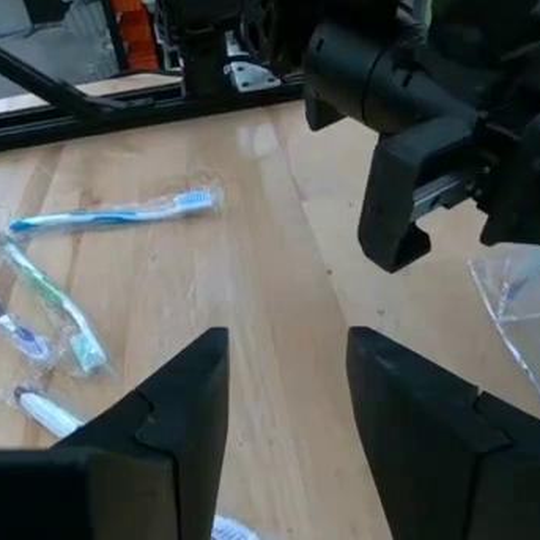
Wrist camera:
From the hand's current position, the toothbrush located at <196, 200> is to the left.
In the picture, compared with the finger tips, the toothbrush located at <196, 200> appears higher.
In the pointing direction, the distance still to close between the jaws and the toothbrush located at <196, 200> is 324mm.
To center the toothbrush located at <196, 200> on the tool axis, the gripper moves 46mm to the left and 50mm down.
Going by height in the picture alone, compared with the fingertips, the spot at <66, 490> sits lower.
